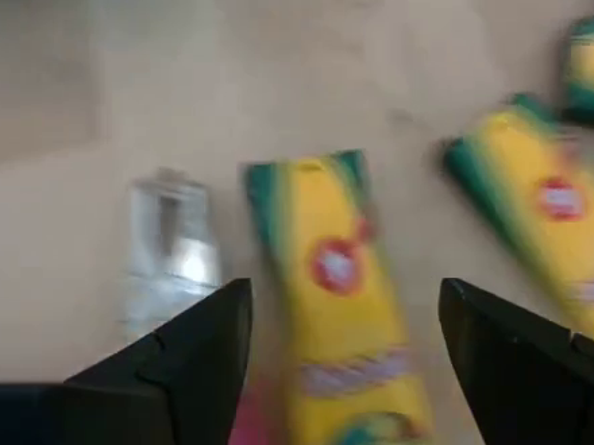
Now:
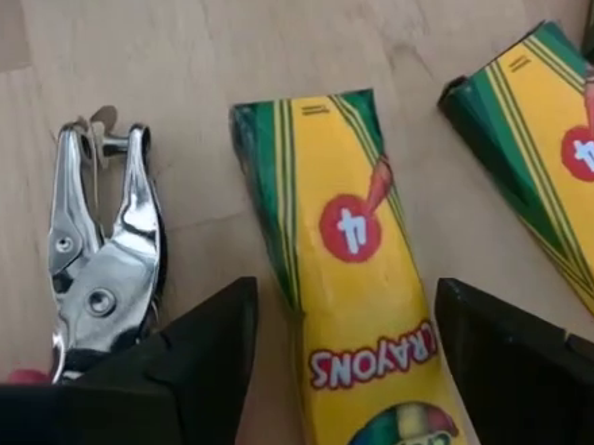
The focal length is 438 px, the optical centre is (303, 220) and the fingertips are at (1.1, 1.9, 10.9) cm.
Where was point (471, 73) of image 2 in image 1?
[462, 135]
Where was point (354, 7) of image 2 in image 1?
[361, 84]
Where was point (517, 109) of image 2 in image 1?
[500, 164]
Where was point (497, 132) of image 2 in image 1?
[483, 182]
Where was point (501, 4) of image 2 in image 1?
[484, 77]
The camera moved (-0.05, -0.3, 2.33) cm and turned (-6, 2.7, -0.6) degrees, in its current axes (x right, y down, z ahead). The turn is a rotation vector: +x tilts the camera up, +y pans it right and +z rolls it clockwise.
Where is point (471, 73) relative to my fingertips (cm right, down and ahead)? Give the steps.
Same point in image 1: (462, 135)
Lens distortion: small
With the camera's turn undone = (462, 135) rotated by (6, -2.7, 0.6) degrees = (444, 90)
Shift in x = 444 - 471 = -27 px
Pixels from centre = 444 - 303 = 141 px
Depth = (focal length * move right - pixels from centre * move ahead) / shift = (438 * (-0.05) - 141 * 2.33) / (-27) = (-21.9 - 328.53) / (-27) = -350.43 / (-27) = 13.0 cm
Right of the camera = (x - centre x) * depth / focal length = (471 - 303) * 13.0 / 438 = 5.0 cm
Down from the camera = (y - centre y) * depth / focal length = (73 - 220) * 13.0 / 438 = -4.4 cm
Offset = (right, down, depth) - fingertips = (5.0, -4.4, 13.0) - (1.1, 1.9, 10.9) = (3.9, -6.3, 2.1) cm
Would the fingertips close on that exact spot? no
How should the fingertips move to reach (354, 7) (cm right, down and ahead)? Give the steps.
Same point in image 1: (361, 84)
Lens distortion: small
With the camera's turn undone = (361, 84) rotated by (6, -2.7, 0.6) degrees = (344, 33)
Shift in y = 33 - 7 = 26 px
Pixels from centre = 33 - 220 = -187 px
Depth = (focal length * move down - pixels from centre * move ahead) / shift = (438 * (-0.3) - (-187) * 2.33) / 26 = (-131.4 - (-435.71)) / 26 = 304.31 / 26 = 11.7 cm
Right of the camera = (x - centre x) * depth / focal length = (354 - 303) * 11.7 / 438 = 1.4 cm
Down from the camera = (y - centre y) * depth / focal length = (7 - 220) * 11.7 / 438 = -5.7 cm
Offset = (right, down, depth) - fingertips = (1.4, -5.7, 11.7) - (1.1, 1.9, 10.9) = (0.3, -7.6, 0.8) cm
Would the fingertips close on that exact spot? no
